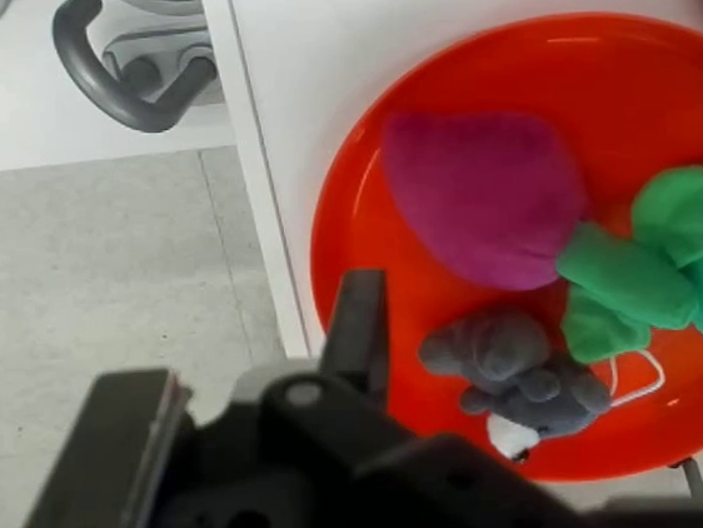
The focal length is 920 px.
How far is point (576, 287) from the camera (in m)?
0.311
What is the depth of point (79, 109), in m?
0.721
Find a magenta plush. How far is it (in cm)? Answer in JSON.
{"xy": [484, 179], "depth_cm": 28.5}
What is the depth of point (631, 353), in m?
0.337
